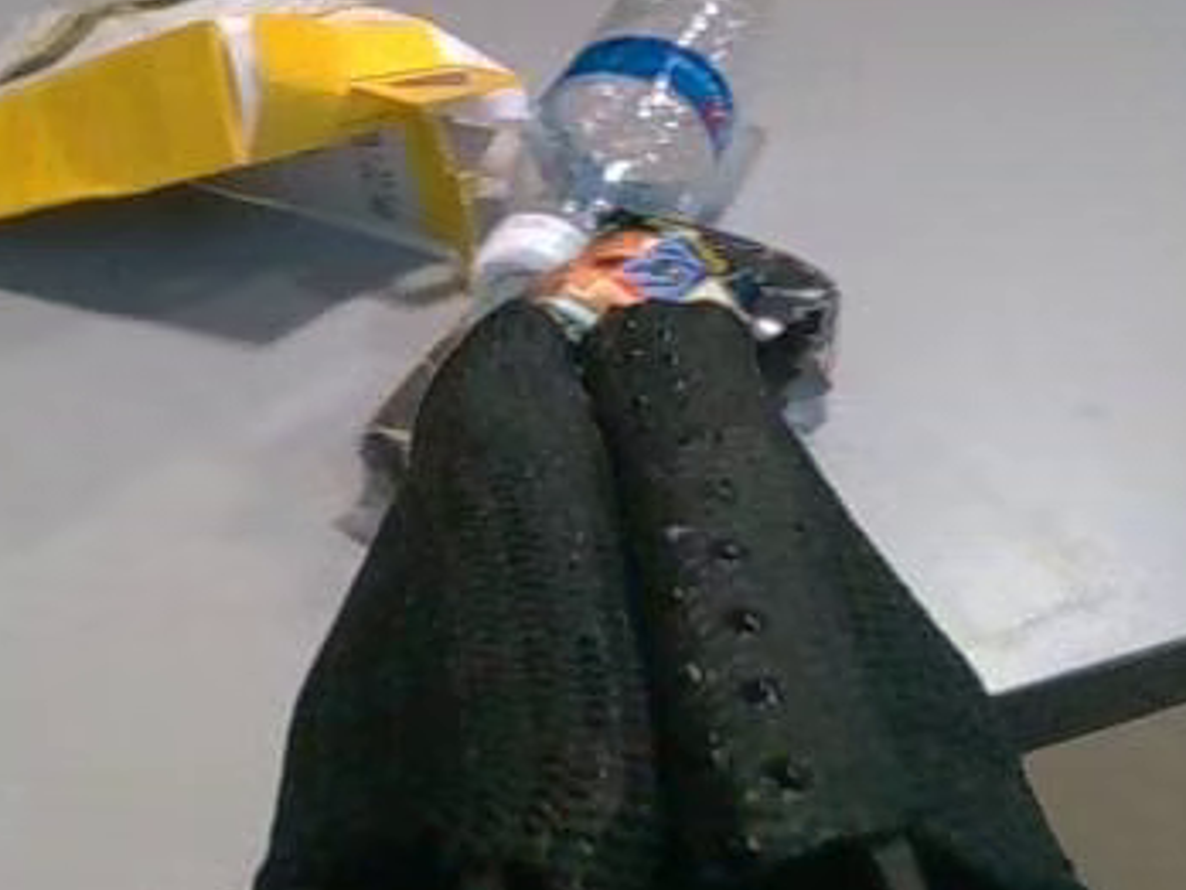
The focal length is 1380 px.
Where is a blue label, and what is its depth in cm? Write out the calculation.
Pixel: (659, 63)
Endpoints: (589, 48), (735, 114)
Size in pixels = sqrt((735 - 589)^2 + (114 - 48)^2) = 160 px
Actual size ≈ 4.2 cm
Depth = focal length * actual size / size in pixels = 1380 * 4.2 / 160 = 36.2 cm
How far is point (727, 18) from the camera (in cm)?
38.1
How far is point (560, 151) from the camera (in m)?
0.347
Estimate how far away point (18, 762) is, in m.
0.218
